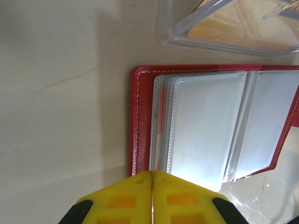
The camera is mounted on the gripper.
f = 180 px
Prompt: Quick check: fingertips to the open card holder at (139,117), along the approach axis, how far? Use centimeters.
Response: around 1.6 centimeters

